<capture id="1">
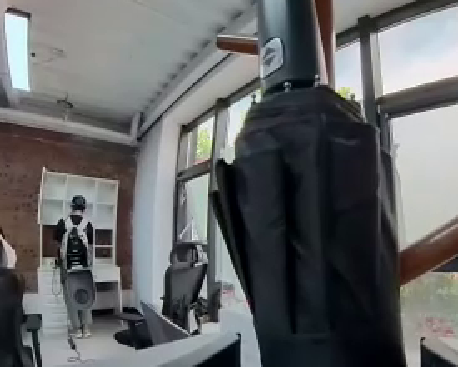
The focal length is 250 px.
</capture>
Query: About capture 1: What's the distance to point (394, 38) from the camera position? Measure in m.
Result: 1.21 m.
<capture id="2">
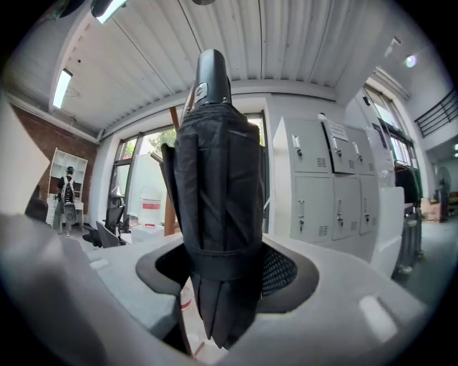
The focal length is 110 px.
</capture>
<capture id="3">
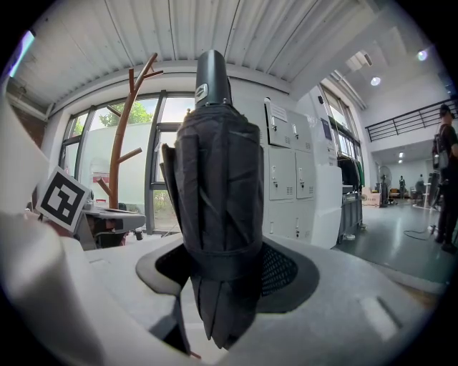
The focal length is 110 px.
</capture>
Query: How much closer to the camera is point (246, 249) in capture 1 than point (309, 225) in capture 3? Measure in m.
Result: 0.80 m.
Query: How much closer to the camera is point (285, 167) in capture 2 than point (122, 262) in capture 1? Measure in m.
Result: 2.97 m.
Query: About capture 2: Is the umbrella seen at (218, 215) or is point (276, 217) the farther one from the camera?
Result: Point (276, 217).
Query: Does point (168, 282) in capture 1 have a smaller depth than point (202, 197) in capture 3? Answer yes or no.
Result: No.
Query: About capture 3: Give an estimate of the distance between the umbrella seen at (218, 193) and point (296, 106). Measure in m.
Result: 2.27 m.
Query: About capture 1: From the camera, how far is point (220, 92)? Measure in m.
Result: 2.59 m.
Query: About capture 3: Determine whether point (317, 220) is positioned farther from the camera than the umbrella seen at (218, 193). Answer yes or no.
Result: Yes.
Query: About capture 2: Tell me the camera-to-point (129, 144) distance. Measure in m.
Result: 2.09 m.
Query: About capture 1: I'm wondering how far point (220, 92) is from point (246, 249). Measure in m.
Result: 2.67 m.
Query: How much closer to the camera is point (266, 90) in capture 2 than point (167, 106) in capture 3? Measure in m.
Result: 0.19 m.
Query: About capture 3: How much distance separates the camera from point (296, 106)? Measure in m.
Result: 1.48 m.
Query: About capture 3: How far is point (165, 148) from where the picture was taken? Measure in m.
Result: 0.07 m.
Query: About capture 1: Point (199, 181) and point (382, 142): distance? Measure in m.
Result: 2.11 m.
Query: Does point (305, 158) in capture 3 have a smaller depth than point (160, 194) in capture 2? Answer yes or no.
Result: Yes.
